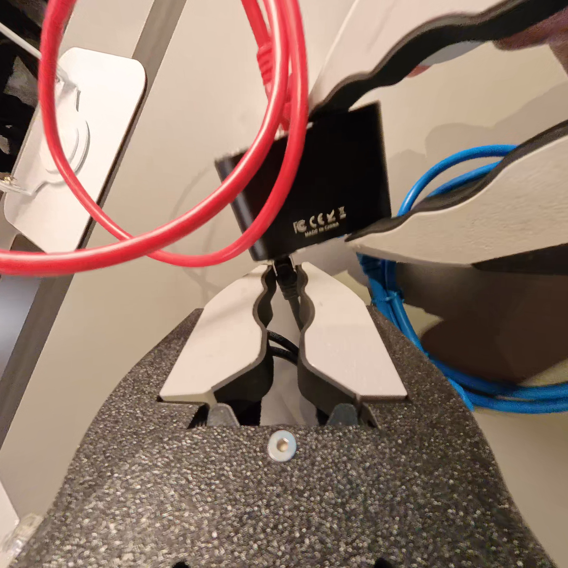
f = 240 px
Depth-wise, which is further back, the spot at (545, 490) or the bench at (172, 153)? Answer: Farther: the bench at (172, 153)
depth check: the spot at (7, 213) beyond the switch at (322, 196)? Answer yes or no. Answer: yes
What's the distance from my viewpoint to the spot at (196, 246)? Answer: Roughly 20.8 centimeters from the viewpoint.
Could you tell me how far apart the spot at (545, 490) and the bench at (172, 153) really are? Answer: Close to 34.6 centimeters.
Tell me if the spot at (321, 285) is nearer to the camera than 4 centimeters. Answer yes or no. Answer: no
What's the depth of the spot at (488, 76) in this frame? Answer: I'd estimate 14.5 centimeters.
